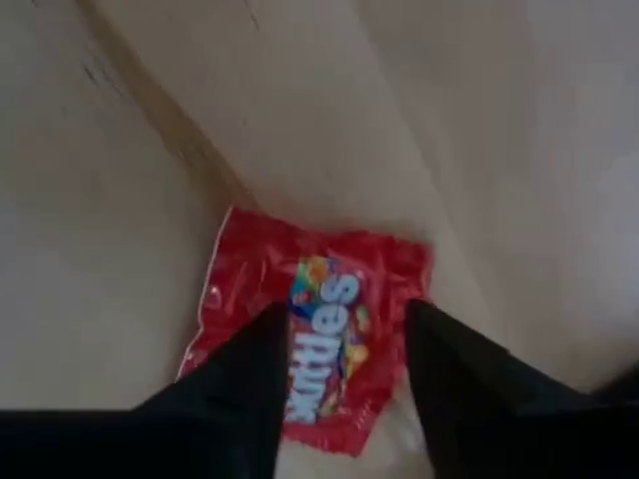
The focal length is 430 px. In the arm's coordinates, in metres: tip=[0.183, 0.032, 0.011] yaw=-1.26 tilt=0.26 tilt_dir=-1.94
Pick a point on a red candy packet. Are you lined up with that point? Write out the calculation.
Red candy packet: at (344, 277)
Where the gripper would land: (326, 287)
Offset right in the picture: about 0.006 m
Offset up in the picture: about 0.001 m
Picture right, in the arm's axes = (cos(yaw), sin(yaw)) = (cos(-1.26), sin(-1.26)) = (0.306, -0.952)
Picture up, in the arm's axes = (-sin(yaw), cos(yaw)) = (0.952, 0.306)
Move = offset right * picture right + offset up * picture up = 0.006 * (0.306, -0.952) + 0.001 * (0.952, 0.306) = (0.003, -0.005) m
New position = tip + move = (0.183, 0.032) + (0.003, -0.005) = (0.186, 0.027) m
Length of the move = sqrt(0.003^2 + (-0.005)^2) = 0.006 m
Lined up (within 0.02 m)? 0.006 < 0.02, so yes
